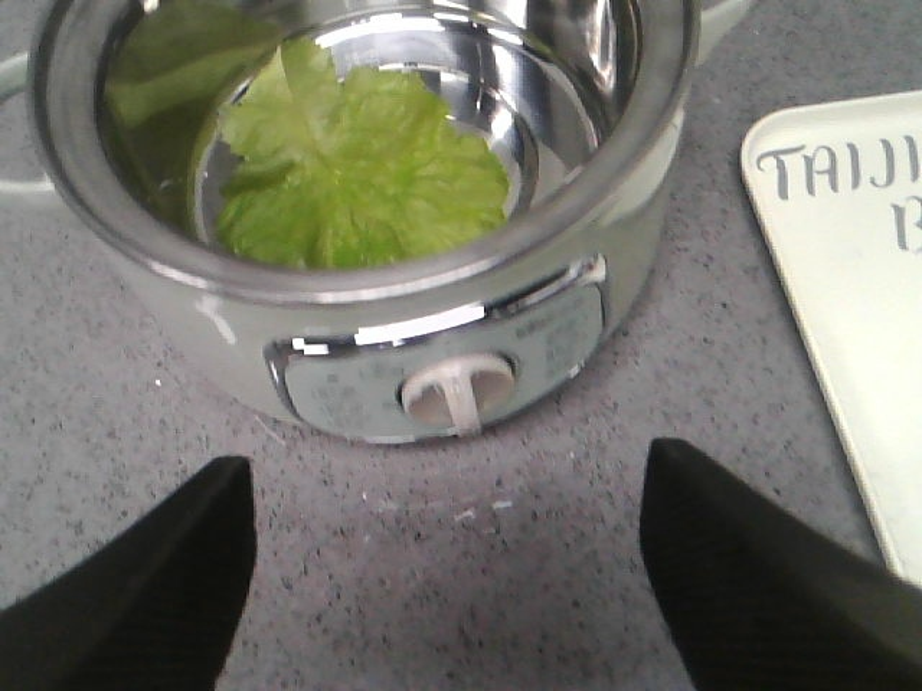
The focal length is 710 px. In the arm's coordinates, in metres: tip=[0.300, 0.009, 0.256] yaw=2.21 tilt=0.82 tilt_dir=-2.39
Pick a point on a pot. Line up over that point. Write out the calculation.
Pot: at (434, 346)
Spot straight below the gripper: (486, 587)
Error right in the picture ≈ -0.011 m
Error up in the picture ≈ 0.061 m
Picture right, in the arm's axes = (cos(yaw), sin(yaw)) = (cos(2.21), sin(2.21)) = (-0.597, 0.803)
Picture up, in the arm's axes = (-sin(yaw), cos(yaw)) = (-0.803, -0.597)
Move = error right × picture right + error up × picture up = -0.011 × (-0.597, 0.803) + 0.061 × (-0.803, -0.597) = (-0.042, -0.045) m
New position = tip + move = (0.300, 0.009) + (-0.042, -0.045) = (0.258, -0.036) m
Length of the move = √((-0.042)² + (-0.045)²) = 0.062 m
Lined up already (within 0.02 m)? 0.062 ≥ 0.02, so no
